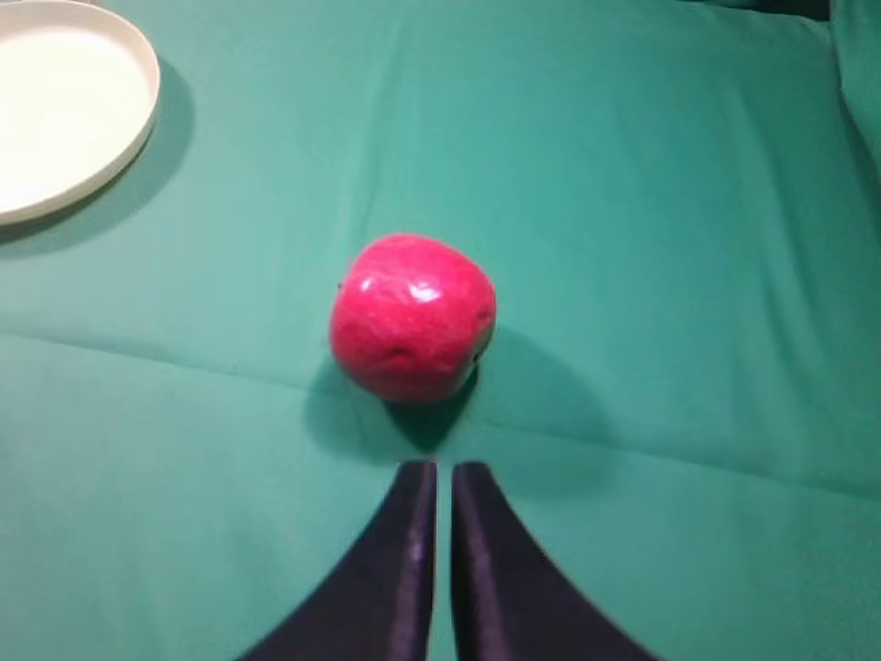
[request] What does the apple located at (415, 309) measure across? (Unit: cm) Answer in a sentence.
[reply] The width across the apple located at (415, 309) works out to 7.2 cm.
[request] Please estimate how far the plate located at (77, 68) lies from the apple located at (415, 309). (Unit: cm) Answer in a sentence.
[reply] The segment joining the plate located at (77, 68) and the apple located at (415, 309) has a length of 32.8 cm.
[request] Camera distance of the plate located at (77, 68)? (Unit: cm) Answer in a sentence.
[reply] Seen from the camera, the plate located at (77, 68) lies at a depth of 46.0 cm.
